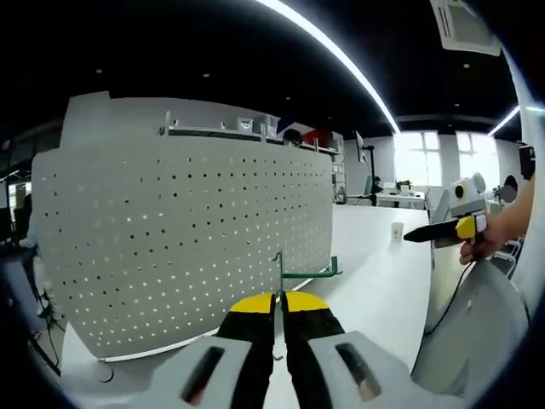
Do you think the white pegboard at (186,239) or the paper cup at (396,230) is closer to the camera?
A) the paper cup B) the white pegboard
B

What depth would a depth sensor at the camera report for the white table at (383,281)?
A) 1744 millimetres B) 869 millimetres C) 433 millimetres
C

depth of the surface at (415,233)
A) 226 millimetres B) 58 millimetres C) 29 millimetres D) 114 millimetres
A

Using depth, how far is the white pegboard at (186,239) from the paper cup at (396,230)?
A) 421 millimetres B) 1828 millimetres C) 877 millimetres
C

